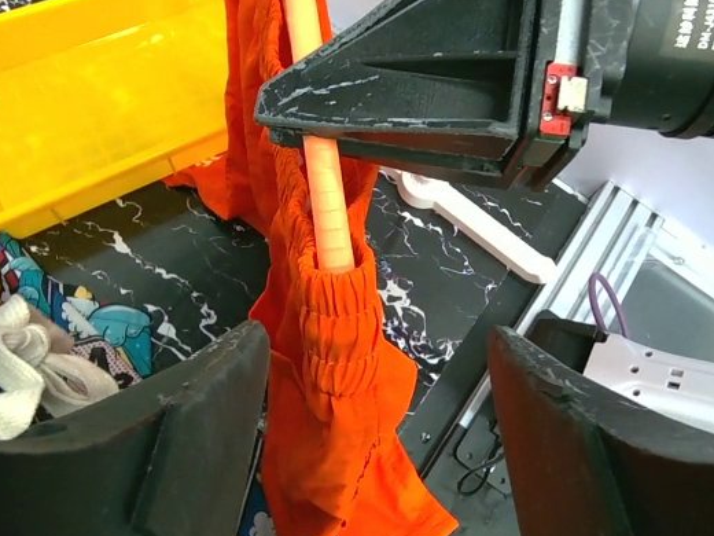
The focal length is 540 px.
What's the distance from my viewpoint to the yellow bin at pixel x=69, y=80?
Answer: 0.654 m
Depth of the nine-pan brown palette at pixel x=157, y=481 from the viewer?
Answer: Not visible
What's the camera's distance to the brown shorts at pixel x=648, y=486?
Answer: Not in view
